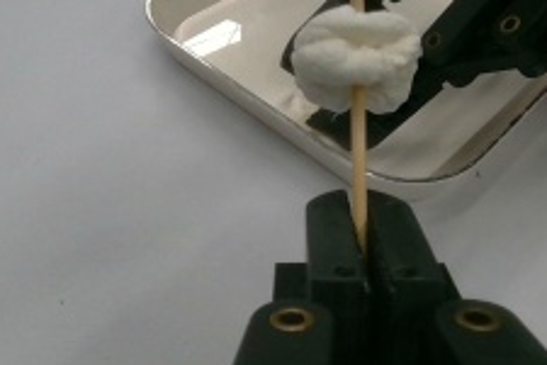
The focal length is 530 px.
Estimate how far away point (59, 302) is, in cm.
15.2
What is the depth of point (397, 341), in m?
0.075
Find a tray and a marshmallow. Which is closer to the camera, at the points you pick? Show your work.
Tray: at (229, 8), depth ≈ 24.1 cm
Marshmallow: at (358, 49), depth ≈ 9.6 cm
Depths: 9.6 < 24.1
Closer to the camera: marshmallow
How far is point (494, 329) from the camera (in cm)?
6.6
